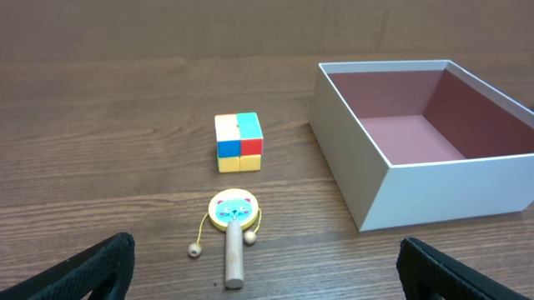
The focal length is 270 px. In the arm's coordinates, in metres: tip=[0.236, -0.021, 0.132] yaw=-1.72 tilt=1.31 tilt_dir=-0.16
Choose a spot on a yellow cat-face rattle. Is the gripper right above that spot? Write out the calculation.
Yellow cat-face rattle: at (234, 212)
Where the gripper would land: below the picture
Offset right in the picture ≈ -0.025 m
Offset up in the picture ≈ 0.112 m
Picture right, in the arm's axes = (cos(yaw), sin(yaw)) = (cos(-1.72), sin(-1.72)) = (-0.149, -0.989)
Picture up, in the arm's axes = (-sin(yaw), cos(yaw)) = (0.989, -0.149)
Move = offset right * picture right + offset up * picture up = -0.025 * (-0.149, -0.989) + 0.112 * (0.989, -0.149) = (0.114, 0.008) m
New position = tip + move = (0.236, -0.021) + (0.114, 0.008) = (0.350, -0.013) m
Distance to move = sqrt(0.114^2 + 0.008^2) = 0.114 m
Lined up (within 0.02 m)? 0.114 >= 0.02, so no
